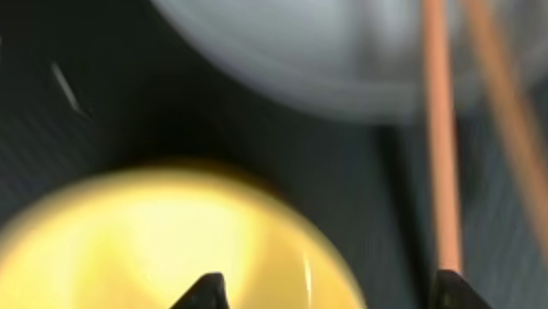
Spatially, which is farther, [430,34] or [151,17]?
[151,17]

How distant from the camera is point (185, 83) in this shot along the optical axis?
0.703ft

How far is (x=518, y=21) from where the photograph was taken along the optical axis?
0.200 m

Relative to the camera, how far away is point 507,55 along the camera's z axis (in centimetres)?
20.0

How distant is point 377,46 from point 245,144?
0.058 meters

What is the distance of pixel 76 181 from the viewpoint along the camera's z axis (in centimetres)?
22.6

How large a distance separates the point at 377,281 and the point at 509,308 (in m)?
0.054

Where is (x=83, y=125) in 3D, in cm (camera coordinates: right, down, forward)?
(-6.5, -1.1, 21.9)

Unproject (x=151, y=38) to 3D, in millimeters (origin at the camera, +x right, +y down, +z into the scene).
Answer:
(-41, -40, 210)

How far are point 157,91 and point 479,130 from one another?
0.380 ft

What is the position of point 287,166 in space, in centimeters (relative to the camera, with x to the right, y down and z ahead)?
(0.5, 0.4, 22.3)

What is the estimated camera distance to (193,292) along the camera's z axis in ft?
0.292

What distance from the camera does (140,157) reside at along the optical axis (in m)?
0.222

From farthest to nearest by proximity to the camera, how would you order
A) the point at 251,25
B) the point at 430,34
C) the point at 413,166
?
1. the point at 413,166
2. the point at 251,25
3. the point at 430,34

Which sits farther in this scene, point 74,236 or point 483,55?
point 74,236

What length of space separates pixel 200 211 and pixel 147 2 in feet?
0.245

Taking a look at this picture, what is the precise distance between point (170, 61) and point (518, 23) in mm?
121

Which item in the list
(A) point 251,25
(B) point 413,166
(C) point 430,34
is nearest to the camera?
(C) point 430,34

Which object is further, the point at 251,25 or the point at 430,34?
the point at 251,25

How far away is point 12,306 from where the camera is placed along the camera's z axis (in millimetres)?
212

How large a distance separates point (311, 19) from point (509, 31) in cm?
6.8

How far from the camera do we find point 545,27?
19.7cm

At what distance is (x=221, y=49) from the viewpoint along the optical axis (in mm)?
203
